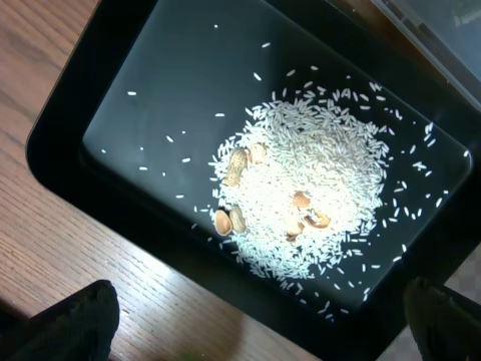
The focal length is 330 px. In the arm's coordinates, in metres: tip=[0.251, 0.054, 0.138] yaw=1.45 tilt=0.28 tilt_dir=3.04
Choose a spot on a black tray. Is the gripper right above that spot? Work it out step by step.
Black tray: at (192, 59)
Where the gripper would land: (259, 192)
Offset right in the picture ≈ -0.047 m
Offset up in the picture ≈ 0.093 m
Picture right, in the arm's axes = (cos(yaw), sin(yaw)) = (cos(1.45), sin(1.45)) = (0.121, 0.993)
Picture up, in the arm's axes = (-sin(yaw), cos(yaw)) = (-0.993, 0.121)
Move = offset right × picture right + offset up × picture up = -0.047 × (0.121, 0.993) + 0.093 × (-0.993, 0.121) = (-0.098, -0.035) m
Target = tip + move = (0.251, 0.054) + (-0.098, -0.035) = (0.153, 0.019) m
Length of the move = √((-0.098)² + (-0.035)²) = 0.104 m
Lined up (within 0.02 m)? 0.104 ≥ 0.02, so no
